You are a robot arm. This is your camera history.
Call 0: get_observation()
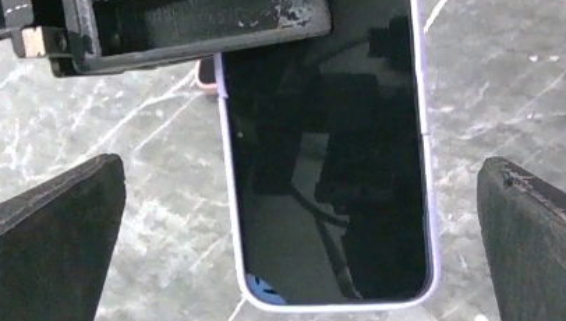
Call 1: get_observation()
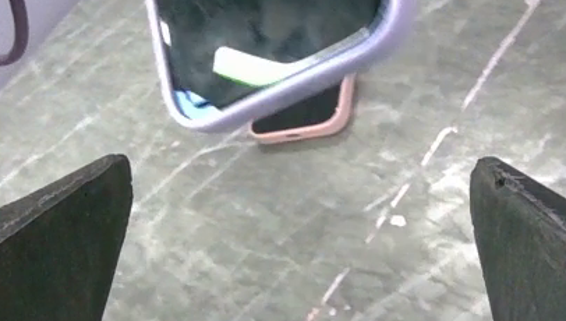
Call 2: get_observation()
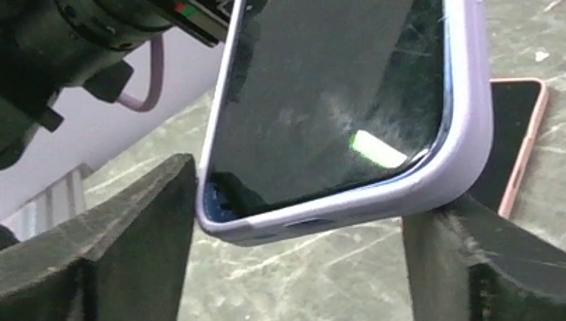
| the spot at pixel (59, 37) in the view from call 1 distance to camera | 675 millimeters |
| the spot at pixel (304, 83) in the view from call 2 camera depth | 134 millimeters |
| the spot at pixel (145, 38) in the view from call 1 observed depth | 576 millimeters |
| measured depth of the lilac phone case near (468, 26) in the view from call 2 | 105 millimeters |
